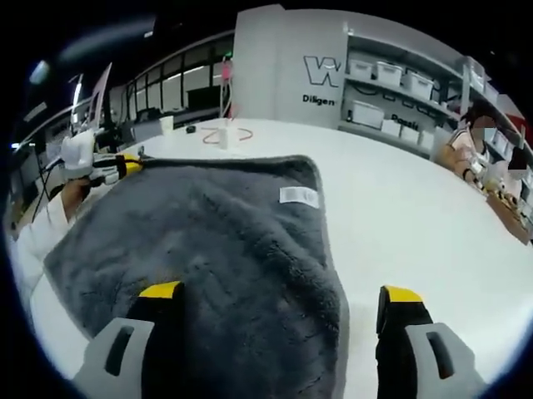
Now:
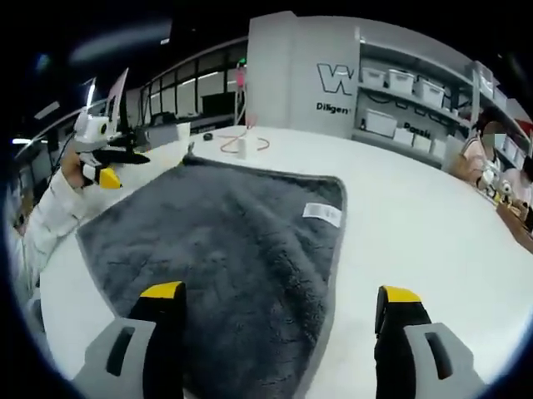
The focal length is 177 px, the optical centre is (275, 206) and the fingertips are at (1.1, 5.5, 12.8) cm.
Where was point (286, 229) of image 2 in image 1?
[268, 218]
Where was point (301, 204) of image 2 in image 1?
[274, 191]
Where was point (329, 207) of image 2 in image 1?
[304, 189]
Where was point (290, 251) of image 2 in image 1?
[280, 240]
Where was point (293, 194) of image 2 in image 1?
[263, 181]
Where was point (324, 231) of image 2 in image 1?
[306, 214]
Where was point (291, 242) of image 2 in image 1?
[278, 230]
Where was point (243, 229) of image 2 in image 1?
[220, 225]
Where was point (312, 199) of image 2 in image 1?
[284, 183]
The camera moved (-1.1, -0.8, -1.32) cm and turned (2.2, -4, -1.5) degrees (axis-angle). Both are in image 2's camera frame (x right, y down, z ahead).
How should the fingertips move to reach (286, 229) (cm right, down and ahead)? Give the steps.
Same point in image 1: (268, 218)
Lens distortion: small
Without the rotation = (268, 218) rotated by (-2.2, 4, 1.5) degrees = (280, 225)
Disparity in x = 280 - 286 = -6 px, too small to triangulate
Depth ≈ 19.2 cm
Right of the camera = (x - centre x) × depth / focal length = (286 - 275) × 19.2 / 177 = 1.2 cm
Down from the camera = (y - centre y) × depth / focal length = (229 - 206) × 19.2 / 177 = 2.5 cm
From the fingertips = (right, down, depth) - fingertips = (1.2, 2.5, 19.2) - (1.1, 5.5, 12.8) = (0.1, -3.0, 6.4) cm
Would closing now pinch that exact spot? no
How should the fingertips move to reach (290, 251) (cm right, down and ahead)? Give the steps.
Same point in image 1: (280, 240)
Lens distortion: small
Without the rotation = (280, 240) rotated by (-2.2, 4, 1.5) degrees = (292, 248)
Disparity in y = 248 - 251 = -3 px, too small to triangulate
Depth ≈ 16.2 cm
Right of the camera = (x - centre x) × depth / focal length = (290 - 275) × 16.2 / 177 = 1.4 cm
Down from the camera = (y - centre y) × depth / focal length = (251 - 206) × 16.2 / 177 = 4.1 cm
From the fingertips = (right, down, depth) - fingertips = (1.4, 4.1, 16.2) - (1.1, 5.5, 12.8) = (0.3, -1.4, 3.4) cm
Would closing now pinch that exact spot? no
